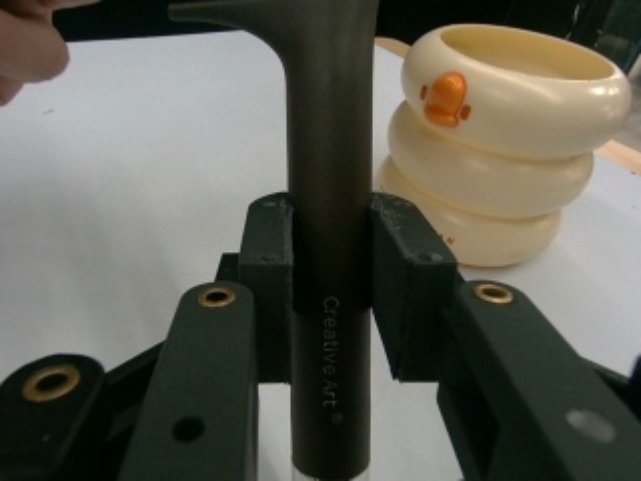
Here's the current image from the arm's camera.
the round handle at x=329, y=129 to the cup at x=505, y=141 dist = 0.13m
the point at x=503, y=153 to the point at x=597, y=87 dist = 0.04m
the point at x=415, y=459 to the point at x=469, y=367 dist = 0.10m
